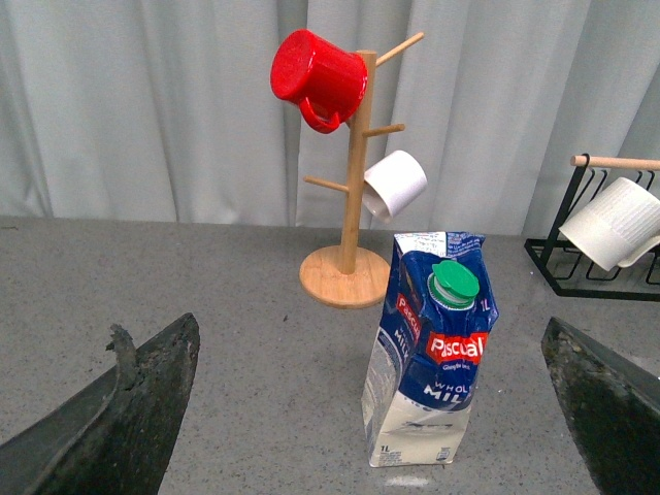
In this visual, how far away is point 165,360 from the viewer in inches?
3.16

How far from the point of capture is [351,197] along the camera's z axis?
0.502m

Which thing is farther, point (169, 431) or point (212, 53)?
point (212, 53)

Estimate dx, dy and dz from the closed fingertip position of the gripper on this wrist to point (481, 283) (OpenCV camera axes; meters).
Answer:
(0.089, 0.001, 0.168)

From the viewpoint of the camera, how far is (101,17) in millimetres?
523

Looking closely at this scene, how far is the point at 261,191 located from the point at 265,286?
178mm

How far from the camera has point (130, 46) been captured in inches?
21.47

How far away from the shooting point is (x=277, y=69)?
1.315ft

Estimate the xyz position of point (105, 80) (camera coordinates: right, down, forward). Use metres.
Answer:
(-0.309, -0.240, 0.565)

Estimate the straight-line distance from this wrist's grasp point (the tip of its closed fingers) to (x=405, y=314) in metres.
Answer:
0.215

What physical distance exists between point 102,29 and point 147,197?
242mm

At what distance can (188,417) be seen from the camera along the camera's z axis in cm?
38.8

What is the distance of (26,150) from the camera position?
2.053ft

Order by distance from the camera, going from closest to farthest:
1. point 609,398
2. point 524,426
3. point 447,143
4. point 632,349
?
1. point 609,398
2. point 524,426
3. point 632,349
4. point 447,143

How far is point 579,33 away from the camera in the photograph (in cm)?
54.5

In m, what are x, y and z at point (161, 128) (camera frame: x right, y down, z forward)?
(-0.251, -0.188, 0.612)

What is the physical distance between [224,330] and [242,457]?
0.161 meters

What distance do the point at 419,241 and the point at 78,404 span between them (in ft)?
0.801

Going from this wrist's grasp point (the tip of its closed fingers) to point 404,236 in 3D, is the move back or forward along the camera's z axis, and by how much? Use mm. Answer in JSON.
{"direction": "forward", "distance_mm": 187}

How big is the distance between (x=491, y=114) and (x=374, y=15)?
8.55 inches

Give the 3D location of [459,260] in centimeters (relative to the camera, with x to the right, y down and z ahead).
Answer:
(8.8, 0.4, 27.8)

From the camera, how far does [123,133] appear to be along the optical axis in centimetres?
60.6

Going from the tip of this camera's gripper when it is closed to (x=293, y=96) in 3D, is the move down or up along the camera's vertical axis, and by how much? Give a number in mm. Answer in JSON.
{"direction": "up", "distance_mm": 165}

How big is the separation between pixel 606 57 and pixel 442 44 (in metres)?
0.241

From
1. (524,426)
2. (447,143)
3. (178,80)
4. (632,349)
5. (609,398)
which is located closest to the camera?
(609,398)

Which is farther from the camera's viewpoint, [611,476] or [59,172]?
[59,172]
